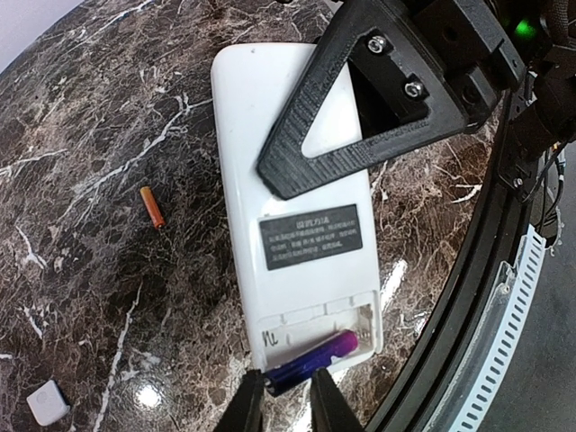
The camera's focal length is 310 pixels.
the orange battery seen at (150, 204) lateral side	Left.
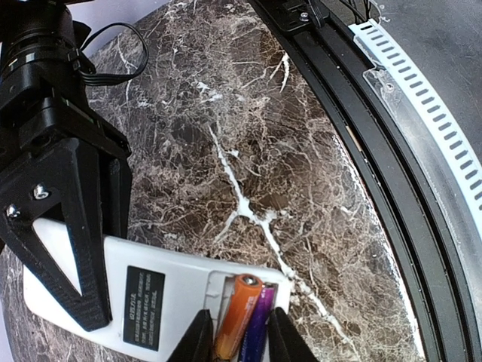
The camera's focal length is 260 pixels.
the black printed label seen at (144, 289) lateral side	Left.
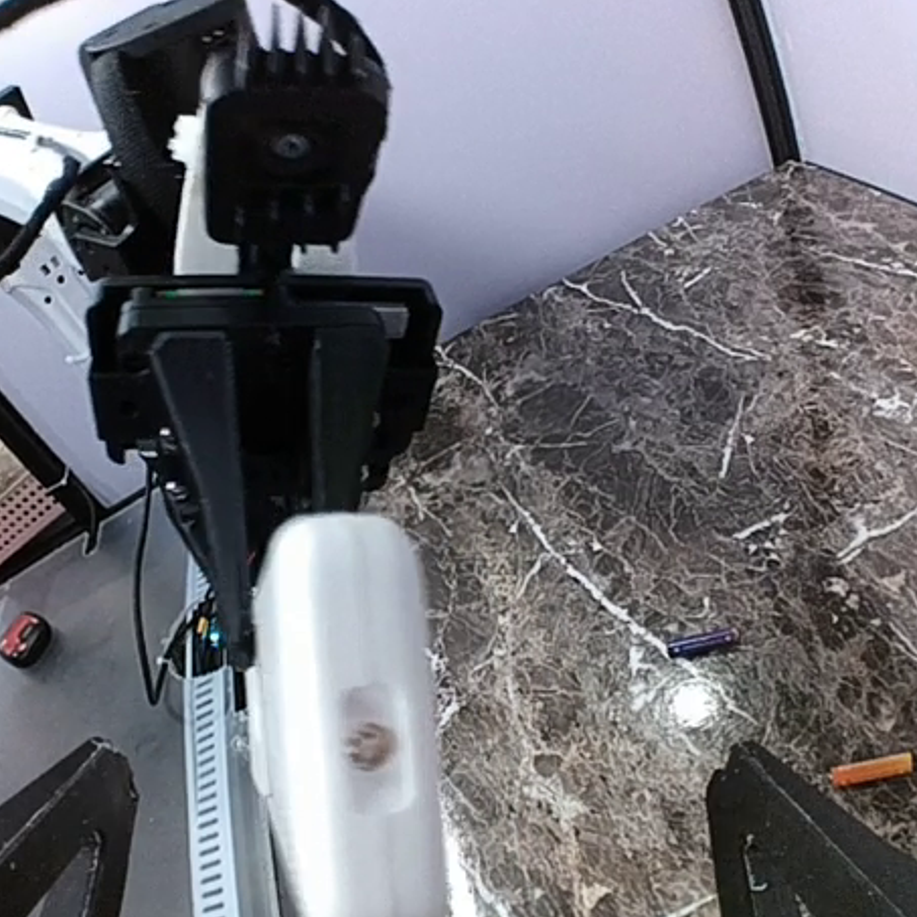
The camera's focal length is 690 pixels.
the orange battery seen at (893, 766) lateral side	Right.
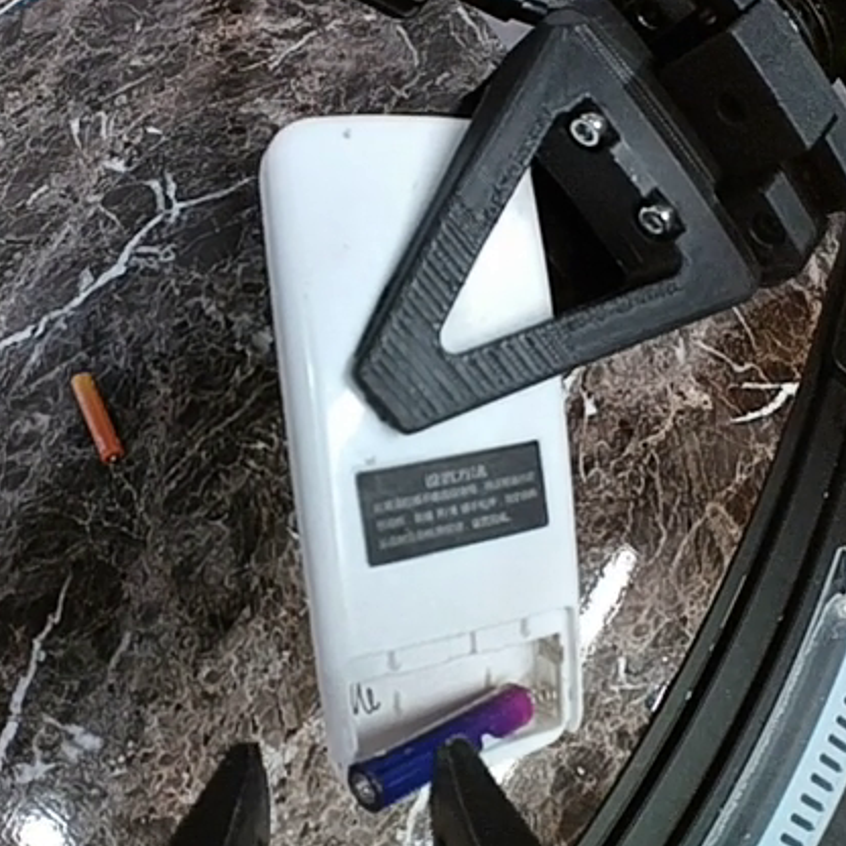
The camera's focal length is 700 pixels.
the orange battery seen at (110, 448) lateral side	Left.
